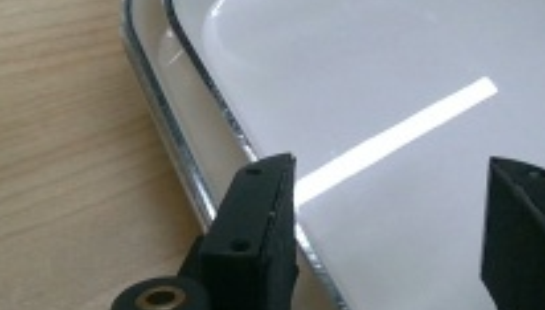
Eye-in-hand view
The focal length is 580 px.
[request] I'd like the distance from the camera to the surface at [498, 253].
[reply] It's roughly 8.5 cm from the lens.
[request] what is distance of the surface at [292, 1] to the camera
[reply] Around 16.4 cm.
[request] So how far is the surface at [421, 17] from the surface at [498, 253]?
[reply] My estimate is 10.1 cm.
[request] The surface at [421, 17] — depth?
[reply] 16.8 cm.
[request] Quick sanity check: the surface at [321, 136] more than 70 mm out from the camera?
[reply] yes
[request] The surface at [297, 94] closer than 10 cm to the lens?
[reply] no
